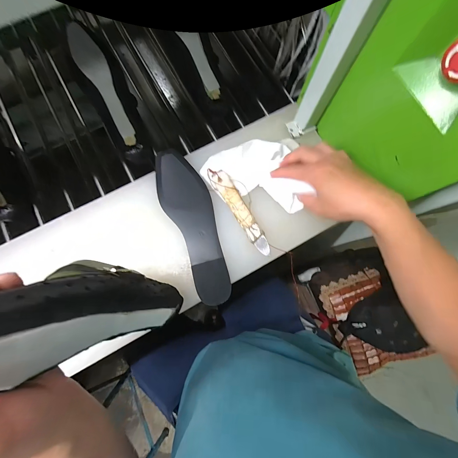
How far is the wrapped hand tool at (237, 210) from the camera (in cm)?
40.5
